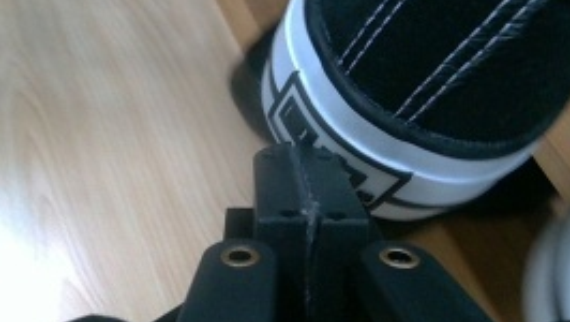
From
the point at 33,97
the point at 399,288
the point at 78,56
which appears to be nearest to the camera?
the point at 399,288

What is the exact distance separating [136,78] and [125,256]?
0.141 metres

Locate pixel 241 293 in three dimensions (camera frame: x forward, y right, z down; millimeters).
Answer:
(68, -7, 19)

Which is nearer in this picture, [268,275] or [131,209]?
[268,275]

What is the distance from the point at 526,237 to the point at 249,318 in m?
0.359

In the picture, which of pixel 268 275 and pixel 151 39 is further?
pixel 151 39

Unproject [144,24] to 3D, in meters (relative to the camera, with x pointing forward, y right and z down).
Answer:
(0.381, -0.118, -0.114)

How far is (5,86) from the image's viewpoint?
12.93 inches

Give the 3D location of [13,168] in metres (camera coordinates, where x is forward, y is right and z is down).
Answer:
(0.304, -0.186, 0.005)

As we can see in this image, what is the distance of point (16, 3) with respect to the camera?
363 mm

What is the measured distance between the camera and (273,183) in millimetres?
104

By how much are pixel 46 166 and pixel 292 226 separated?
28.0cm

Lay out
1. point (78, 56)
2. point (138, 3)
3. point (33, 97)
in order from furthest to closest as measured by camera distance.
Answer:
point (138, 3) > point (78, 56) > point (33, 97)

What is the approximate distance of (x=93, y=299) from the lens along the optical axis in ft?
0.918

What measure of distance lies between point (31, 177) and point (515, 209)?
35.9 centimetres

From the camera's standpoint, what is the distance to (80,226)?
0.974ft

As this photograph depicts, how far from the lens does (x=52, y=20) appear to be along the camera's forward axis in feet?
1.192

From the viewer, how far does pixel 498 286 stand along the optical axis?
13.47 inches

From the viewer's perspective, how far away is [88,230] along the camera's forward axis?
0.975 feet

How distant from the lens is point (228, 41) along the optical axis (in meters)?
0.392

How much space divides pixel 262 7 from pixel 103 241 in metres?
0.239

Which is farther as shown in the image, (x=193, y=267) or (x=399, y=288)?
(x=193, y=267)

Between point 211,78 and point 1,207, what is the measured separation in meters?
0.179
